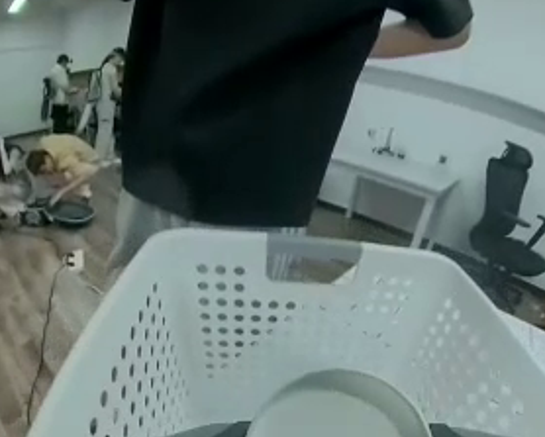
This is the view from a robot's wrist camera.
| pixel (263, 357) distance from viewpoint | 27.4 cm |
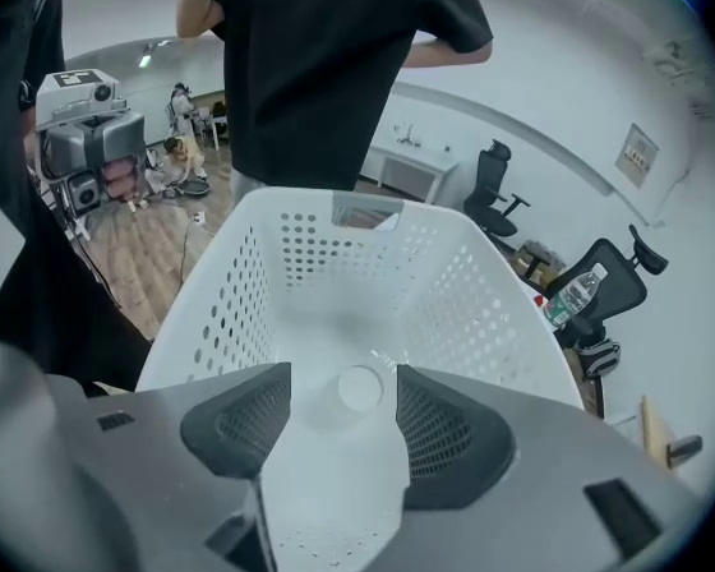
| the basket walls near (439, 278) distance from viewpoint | 26.7 cm |
